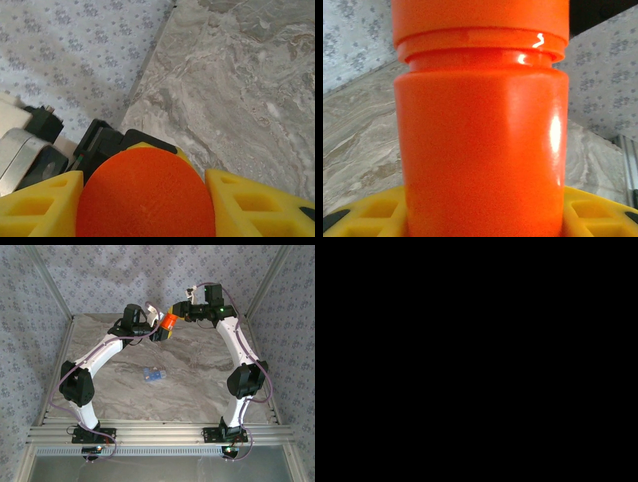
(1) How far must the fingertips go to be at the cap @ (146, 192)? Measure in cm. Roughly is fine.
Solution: 1 centimeter
